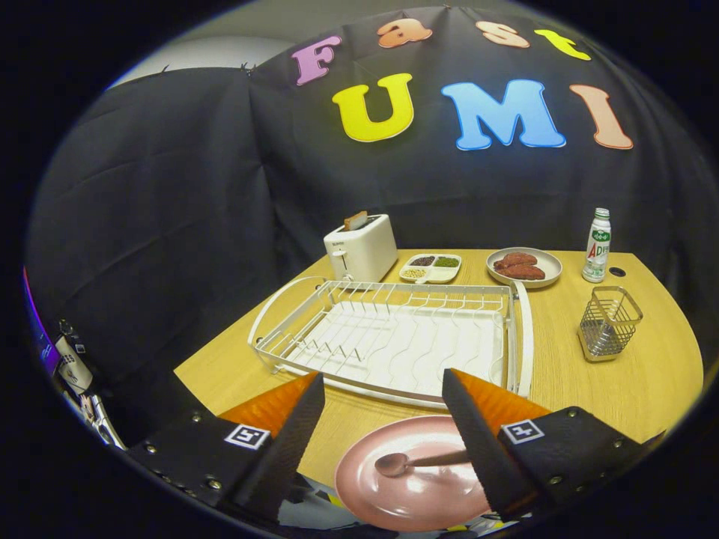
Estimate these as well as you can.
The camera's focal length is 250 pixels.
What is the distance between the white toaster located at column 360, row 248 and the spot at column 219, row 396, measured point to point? 479mm.
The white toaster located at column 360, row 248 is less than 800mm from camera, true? Yes.
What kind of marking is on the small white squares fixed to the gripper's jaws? Black-and-white square marker patterns
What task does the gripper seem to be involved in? It seems to be handling a pink plate with a spoon on it, near a dish rack.
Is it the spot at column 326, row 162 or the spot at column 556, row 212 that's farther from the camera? The spot at column 326, row 162.
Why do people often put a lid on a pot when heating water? A lid keeps heat in, so the water boils sooner.
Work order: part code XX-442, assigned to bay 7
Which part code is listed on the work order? XX-442
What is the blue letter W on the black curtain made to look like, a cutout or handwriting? It's a blue M, a cutout
